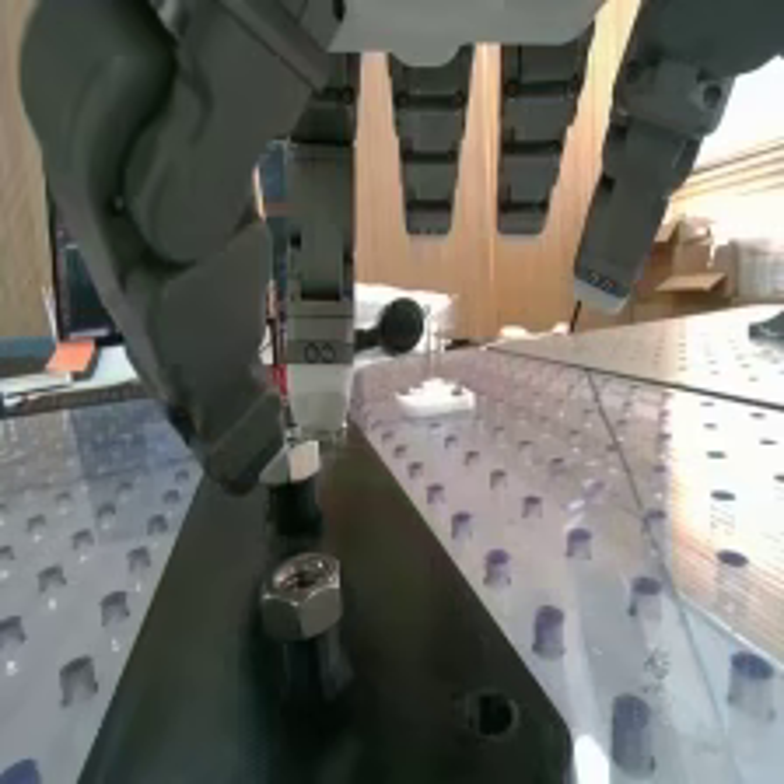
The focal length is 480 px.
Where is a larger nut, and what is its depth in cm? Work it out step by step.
Pixel: (302, 600)
Endpoints: (302, 554), (302, 638)
Size in the image = 638 - 554 = 84 px
Physical size ≈ 1.3 cm
Distance = focal length * physical size / size in the image = 480 * 1.3 / 84 = 7.4 cm
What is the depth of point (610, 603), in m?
0.10
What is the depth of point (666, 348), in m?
0.40
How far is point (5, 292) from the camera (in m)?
2.42
